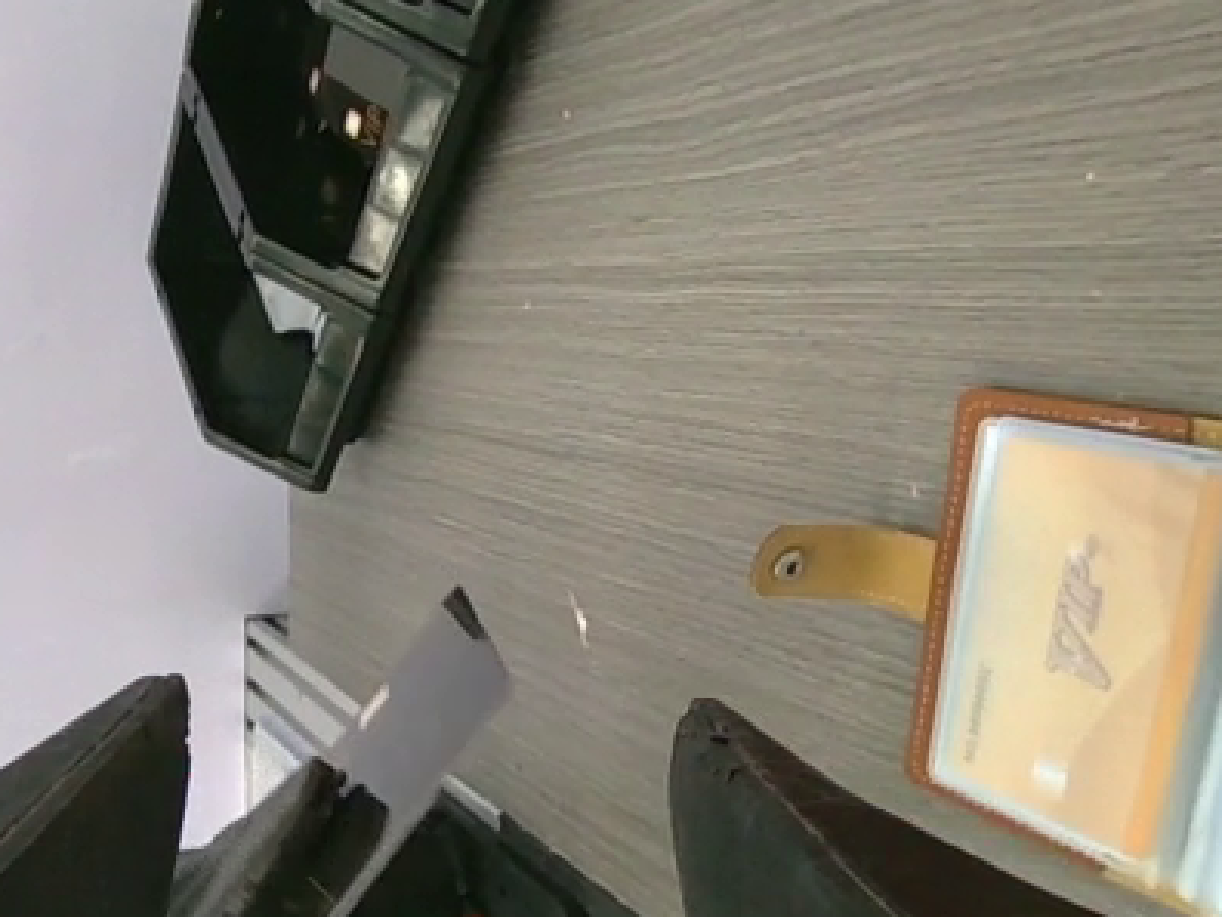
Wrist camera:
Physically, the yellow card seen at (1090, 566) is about 9 centimeters in length.
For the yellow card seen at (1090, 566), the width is 6 centimeters.
